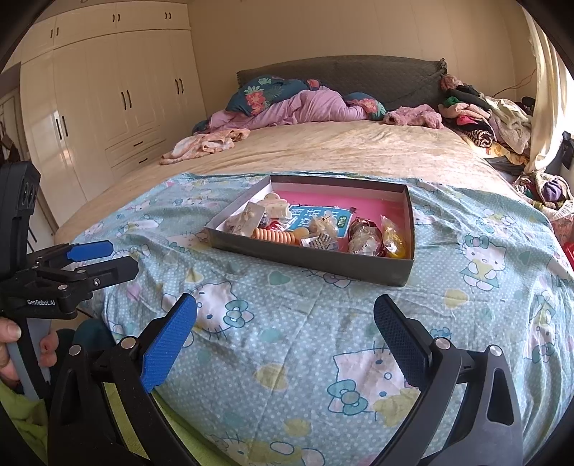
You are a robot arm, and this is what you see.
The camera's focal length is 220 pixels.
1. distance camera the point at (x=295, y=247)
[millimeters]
266 millimetres
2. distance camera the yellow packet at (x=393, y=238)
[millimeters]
253 millimetres
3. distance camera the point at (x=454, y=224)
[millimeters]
299 millimetres
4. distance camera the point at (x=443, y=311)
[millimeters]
187 millimetres
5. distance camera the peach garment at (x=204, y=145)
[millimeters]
1038 millimetres
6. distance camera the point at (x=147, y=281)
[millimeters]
296 millimetres
